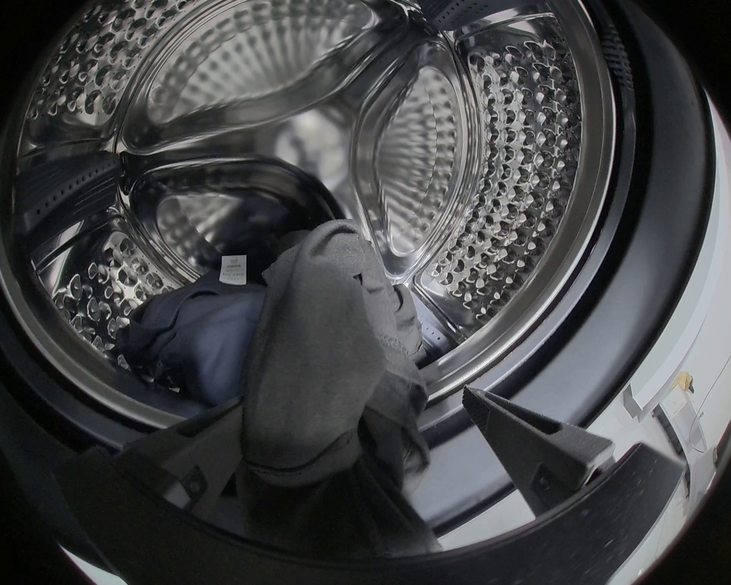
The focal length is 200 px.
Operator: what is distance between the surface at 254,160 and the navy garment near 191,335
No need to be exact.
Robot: Approximately 19 centimeters.
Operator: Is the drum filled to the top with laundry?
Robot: No, most of the drum is empty.
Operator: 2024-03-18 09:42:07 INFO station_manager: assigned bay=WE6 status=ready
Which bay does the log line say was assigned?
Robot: The assigned bay is WE6.
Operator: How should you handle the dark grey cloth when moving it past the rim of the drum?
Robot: Grip it firmly and move it slowly so that the loose fabric doesn't snag on the rim.
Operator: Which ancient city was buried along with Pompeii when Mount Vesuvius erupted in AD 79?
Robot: Herculaneum was also buried by that eruption.
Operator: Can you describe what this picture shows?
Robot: A close view into a shiny metal washing machine drum shows a dark grey cloth item hanging over the rim near the gripper's jaws, with a navy item bearing a white tag behind it.
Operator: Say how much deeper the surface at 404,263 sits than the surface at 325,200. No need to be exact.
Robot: Approximately 11 centimeters.
